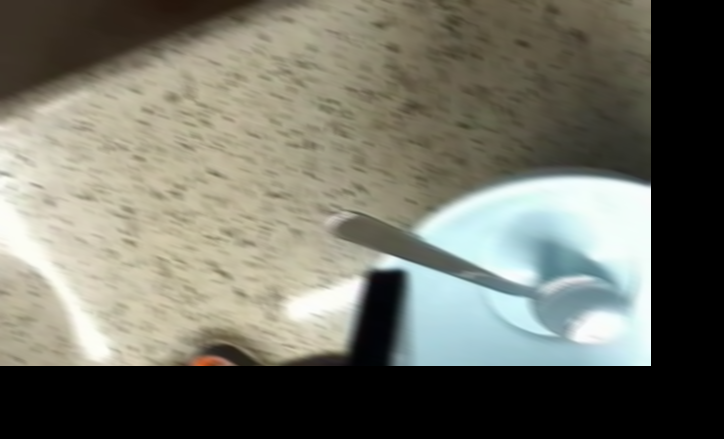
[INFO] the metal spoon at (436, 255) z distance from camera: 338 millimetres.
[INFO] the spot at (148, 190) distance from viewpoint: 438 millimetres.
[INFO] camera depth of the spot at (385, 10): 378 millimetres.
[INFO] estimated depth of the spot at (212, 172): 428 millimetres.
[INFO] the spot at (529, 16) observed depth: 368 millimetres.
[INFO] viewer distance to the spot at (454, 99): 390 millimetres.
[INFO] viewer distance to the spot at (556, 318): 409 millimetres.
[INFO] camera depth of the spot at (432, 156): 405 millimetres.
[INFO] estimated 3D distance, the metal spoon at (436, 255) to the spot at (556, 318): 105 millimetres.
